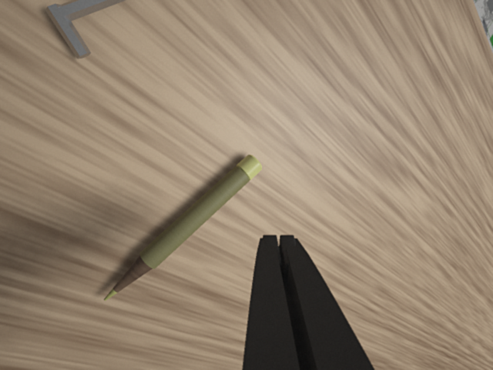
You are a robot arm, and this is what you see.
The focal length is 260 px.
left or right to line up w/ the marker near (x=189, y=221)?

left

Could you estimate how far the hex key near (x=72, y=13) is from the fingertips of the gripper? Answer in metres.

0.14 m

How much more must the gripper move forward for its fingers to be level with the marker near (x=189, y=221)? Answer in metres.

0.04 m

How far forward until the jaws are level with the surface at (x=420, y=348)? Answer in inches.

5 in

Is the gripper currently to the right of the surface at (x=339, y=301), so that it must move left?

nope

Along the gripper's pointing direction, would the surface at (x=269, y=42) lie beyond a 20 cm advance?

nope

